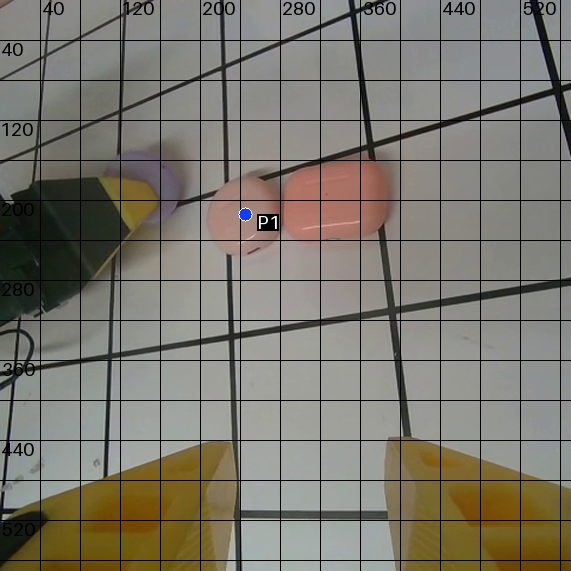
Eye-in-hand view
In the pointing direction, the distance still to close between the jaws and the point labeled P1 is 202 millimeters.
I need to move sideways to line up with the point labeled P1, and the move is 35 millimeters to the left.
